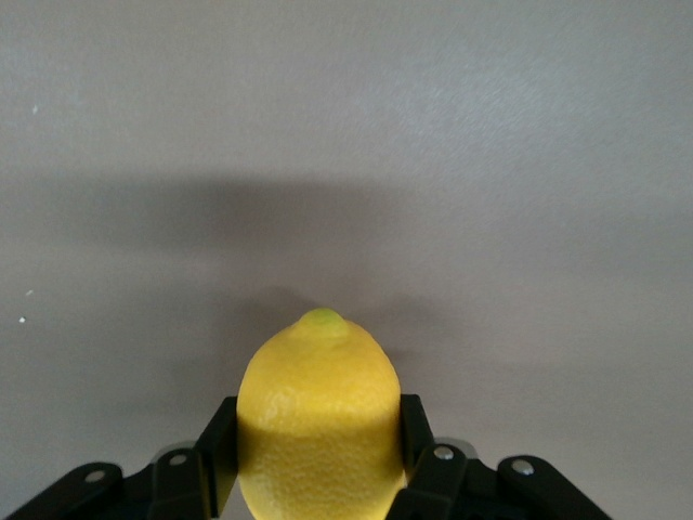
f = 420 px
distance camera to the surface at (443,439)	20.4 centimetres
distance camera to the surface at (624,236)	18.4 centimetres
distance camera to the surface at (657,386)	20.0 centimetres
distance camera to the surface at (165,38)	17.1 centimetres
distance camera to the surface at (120,342)	20.3 centimetres
